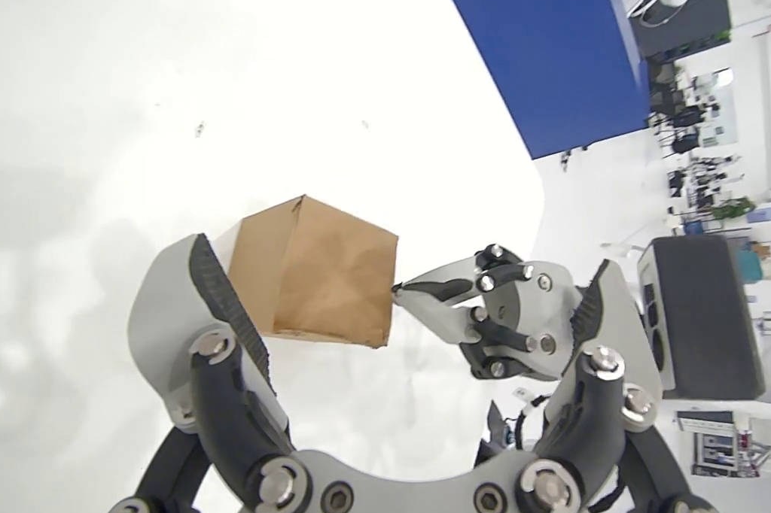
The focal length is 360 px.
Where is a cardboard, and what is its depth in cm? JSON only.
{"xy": [313, 272], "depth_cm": 21.1}
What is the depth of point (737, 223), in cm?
516.9
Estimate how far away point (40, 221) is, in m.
0.18
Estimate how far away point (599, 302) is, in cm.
10.4
